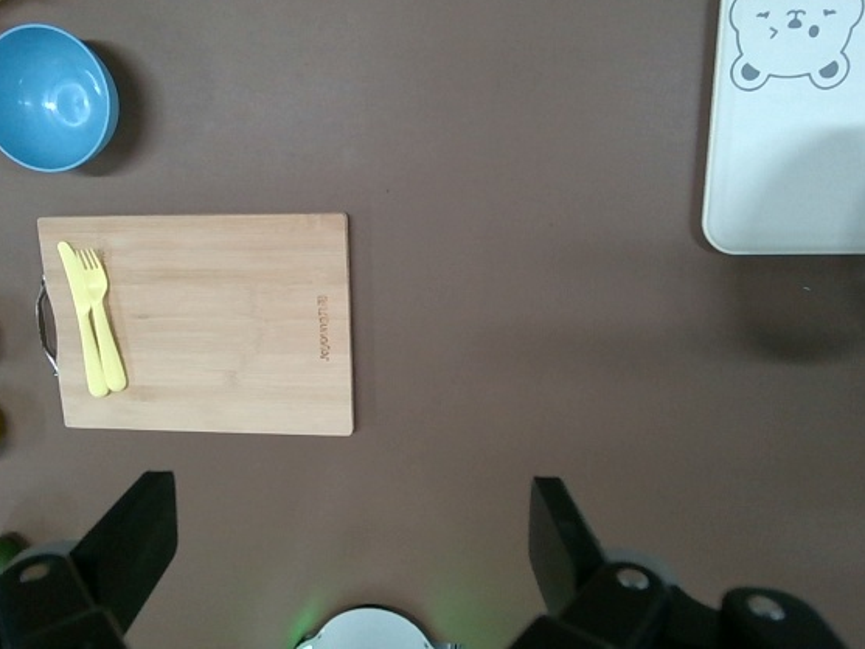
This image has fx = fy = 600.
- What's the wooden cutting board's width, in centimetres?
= 32.1
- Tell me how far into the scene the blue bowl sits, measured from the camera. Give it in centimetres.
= 59.8
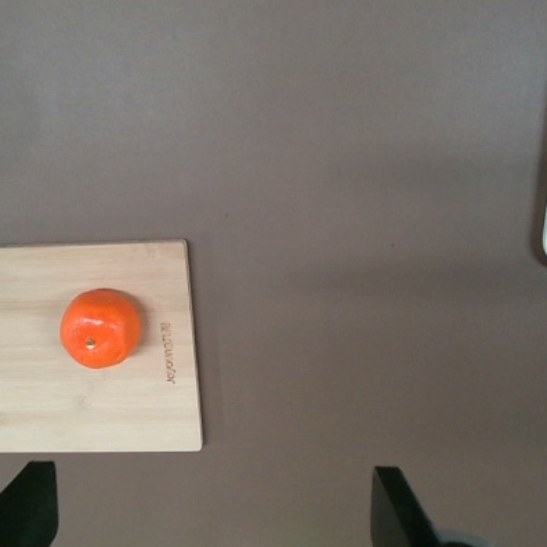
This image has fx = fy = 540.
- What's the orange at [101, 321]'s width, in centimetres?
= 7.4
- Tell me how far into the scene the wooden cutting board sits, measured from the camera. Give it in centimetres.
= 58.9
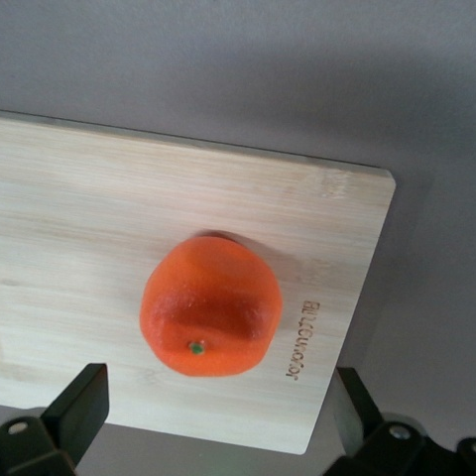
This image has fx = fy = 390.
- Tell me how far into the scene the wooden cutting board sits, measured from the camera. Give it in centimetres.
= 22.2
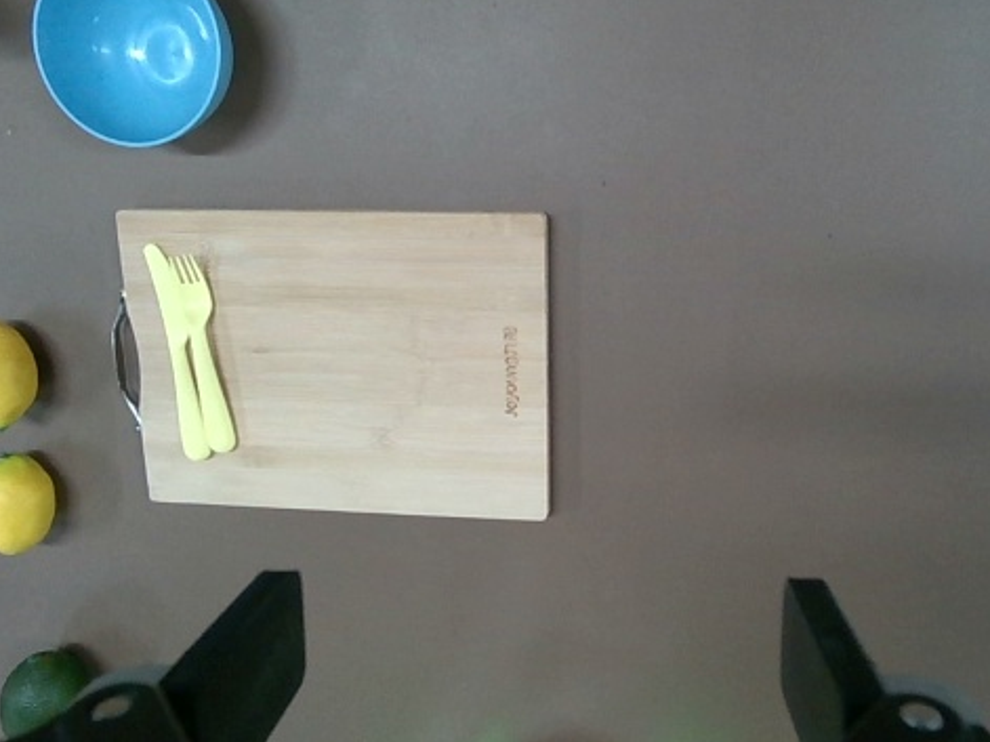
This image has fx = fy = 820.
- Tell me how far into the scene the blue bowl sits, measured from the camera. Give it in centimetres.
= 58.3
